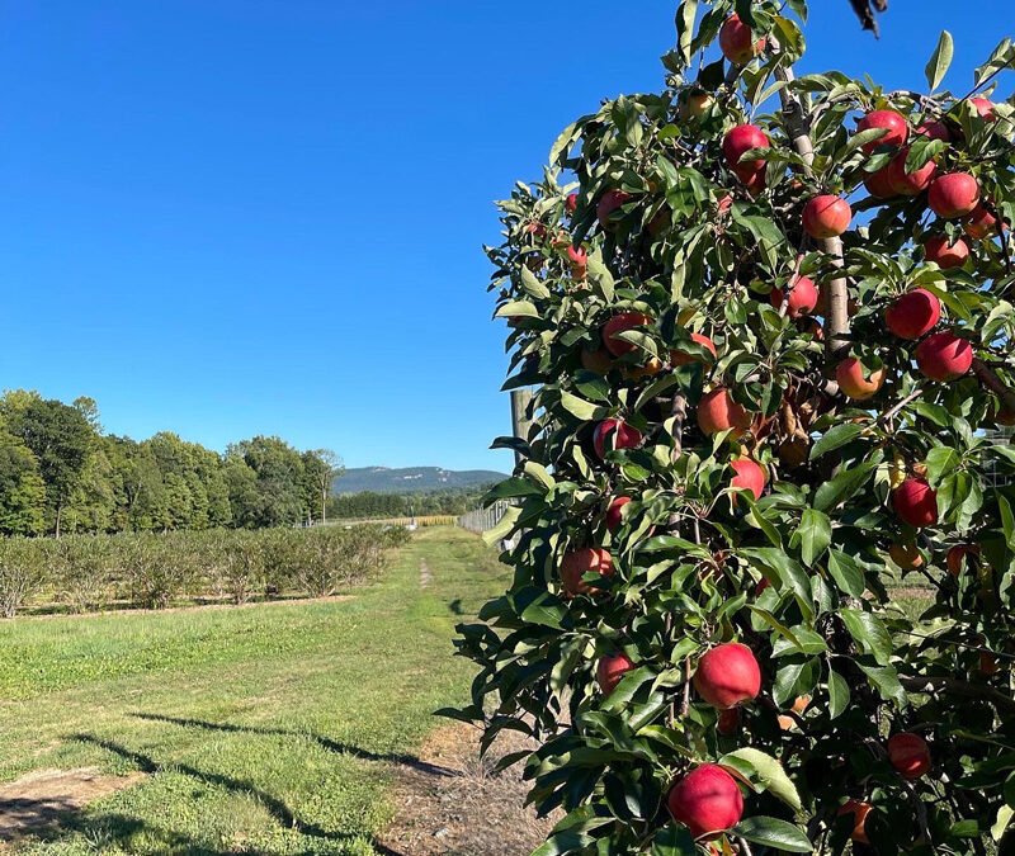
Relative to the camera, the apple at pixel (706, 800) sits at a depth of 934 mm.
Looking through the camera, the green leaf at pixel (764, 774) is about 969 mm away.
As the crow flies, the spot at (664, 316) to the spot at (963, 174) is 388 mm.
